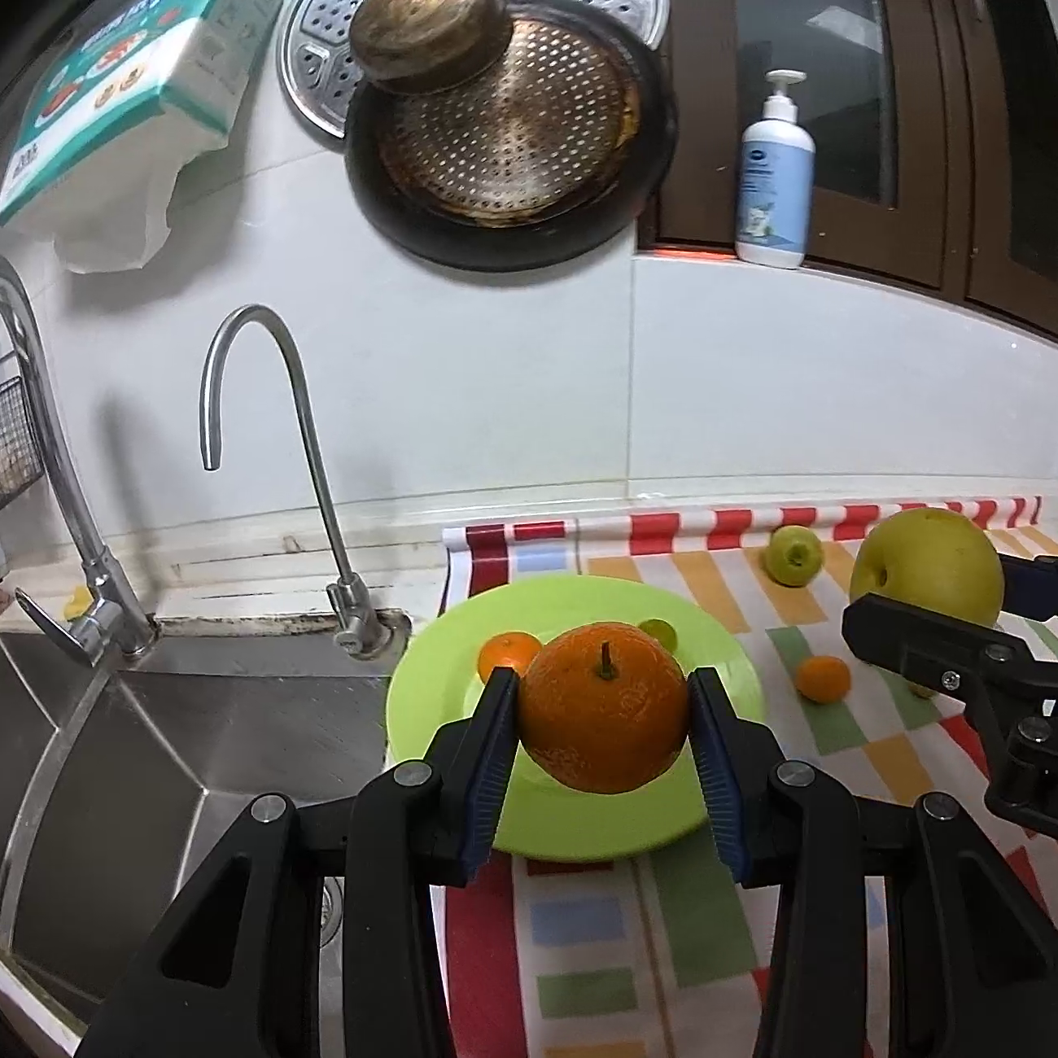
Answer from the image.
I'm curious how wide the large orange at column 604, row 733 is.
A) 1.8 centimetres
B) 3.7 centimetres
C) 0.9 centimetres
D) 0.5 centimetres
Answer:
B) 3.7 centimetres
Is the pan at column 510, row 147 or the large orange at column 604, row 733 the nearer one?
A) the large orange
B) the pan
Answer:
A) the large orange
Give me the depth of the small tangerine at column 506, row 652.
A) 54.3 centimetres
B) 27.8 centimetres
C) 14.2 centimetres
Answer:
B) 27.8 centimetres
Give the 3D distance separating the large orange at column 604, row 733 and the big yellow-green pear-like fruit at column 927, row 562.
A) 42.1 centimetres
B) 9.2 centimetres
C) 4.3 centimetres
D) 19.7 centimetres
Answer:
B) 9.2 centimetres
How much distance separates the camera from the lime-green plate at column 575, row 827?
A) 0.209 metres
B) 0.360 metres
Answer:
A) 0.209 metres
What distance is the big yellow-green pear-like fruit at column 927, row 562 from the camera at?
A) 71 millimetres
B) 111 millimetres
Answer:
B) 111 millimetres
